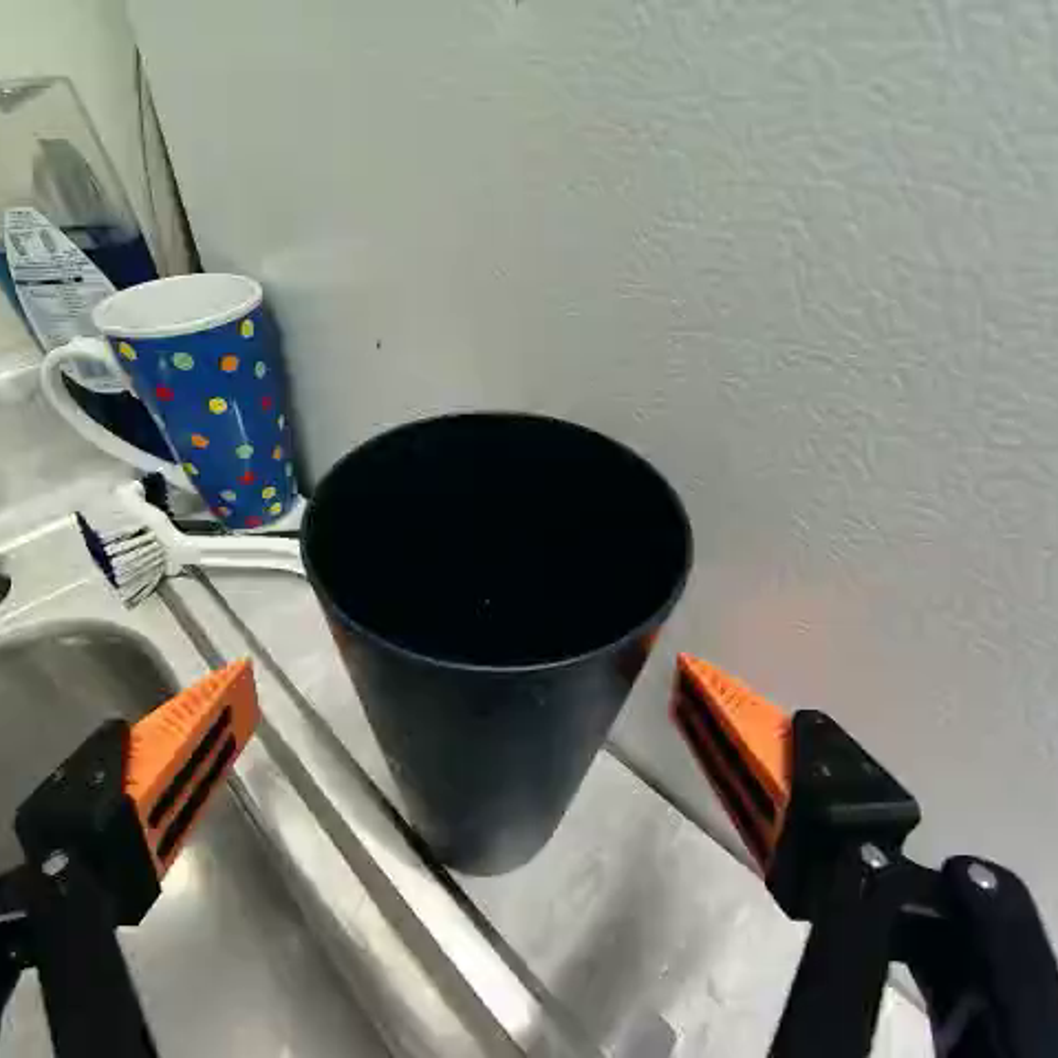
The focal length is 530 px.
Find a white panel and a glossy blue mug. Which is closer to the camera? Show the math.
White panel: at (878, 311), depth ≈ 10.5 cm
Glossy blue mug: at (208, 411), depth ≈ 29.7 cm
Compare the depths: 10.5 < 29.7
Closer to the camera: white panel
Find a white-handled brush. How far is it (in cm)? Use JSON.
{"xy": [144, 552], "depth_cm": 30.4}
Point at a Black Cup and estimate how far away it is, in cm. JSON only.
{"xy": [492, 728], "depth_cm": 10.9}
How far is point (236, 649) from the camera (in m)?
0.295
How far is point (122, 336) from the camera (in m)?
0.263
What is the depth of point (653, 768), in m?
0.235
